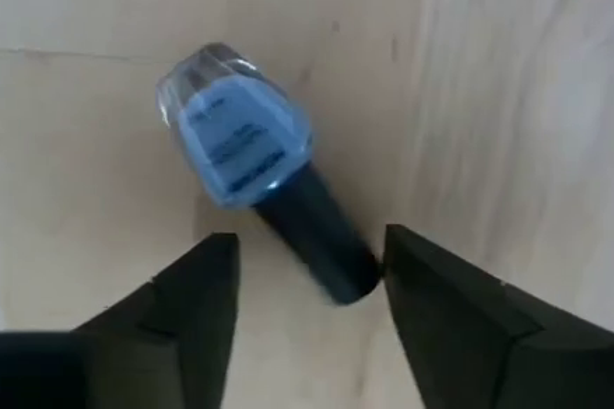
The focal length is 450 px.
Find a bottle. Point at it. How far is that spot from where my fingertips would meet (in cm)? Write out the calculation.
Where the fingertips would meet: at (310, 242), depth ≈ 11.0 cm
Bottle: at (241, 128), depth ≈ 8.4 cm
Ahead = object depth − fingertip depth = 8.4 − 11.0 = -2.6 cm
Right of the fingertips ≈ -1.5 cm
Down from the fingertips ≈ -2.5 cm
Total distance = √(ahead² + right² + down²) = √((-2.6)² + (-1.5)² + (-2.5)²) = 3.9 cm
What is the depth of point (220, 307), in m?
0.081
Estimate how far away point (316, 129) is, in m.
0.102
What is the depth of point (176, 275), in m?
0.077
